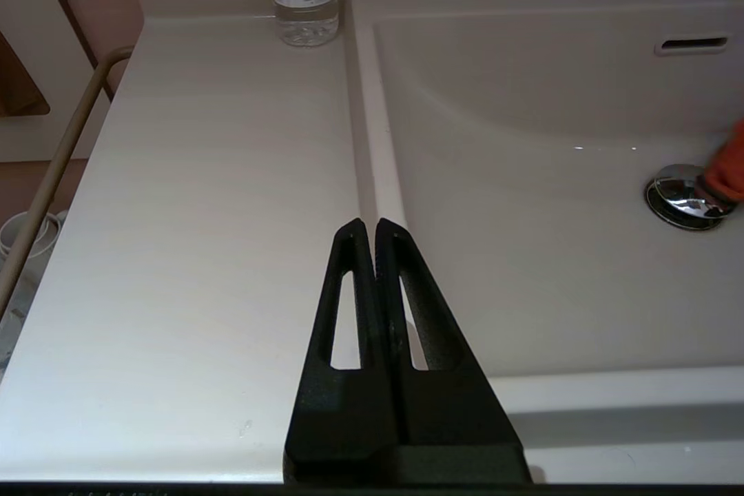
What's the camera's distance to the drain plug? No need to be exact. Reply in plain English. The camera is 0.41 metres from the drain plug.
Would the drain plug make it through a 0.09 metres-wide passage? Answer yes or no. yes
